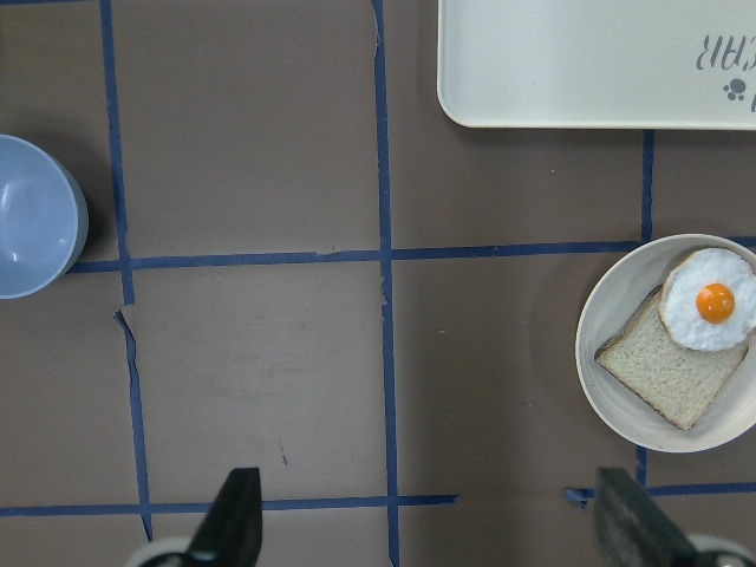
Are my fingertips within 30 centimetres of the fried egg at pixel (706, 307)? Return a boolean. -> false
